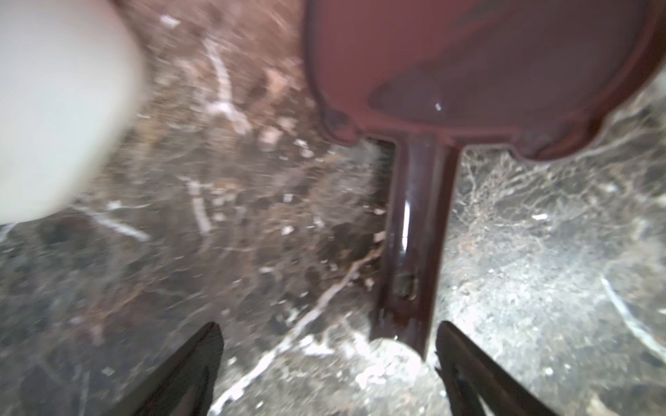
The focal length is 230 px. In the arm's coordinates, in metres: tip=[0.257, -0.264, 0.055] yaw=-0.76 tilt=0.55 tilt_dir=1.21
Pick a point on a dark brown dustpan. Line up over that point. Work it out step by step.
Dark brown dustpan: at (433, 75)
Going straight down, the gripper lands at: (343, 292)
Error right in the picture: about 0.053 m
Error up in the picture: about 0.120 m
Picture right, in the arm's axes = (cos(yaw), sin(yaw)) = (cos(-0.76), sin(-0.76)) = (0.725, -0.689)
Picture up, in the arm's axes = (-sin(yaw), cos(yaw)) = (0.689, 0.725)
Move = error right * picture right + error up * picture up = 0.053 * (0.725, -0.689) + 0.120 * (0.689, 0.725) = (0.121, 0.050) m
Target = tip + move = (0.257, -0.264) + (0.121, 0.050) = (0.378, -0.214) m
Distance to move = sqrt(0.121^2 + 0.050^2) = 0.131 m
Lined up already (within 0.02 m)? 0.131 >= 0.02, so no
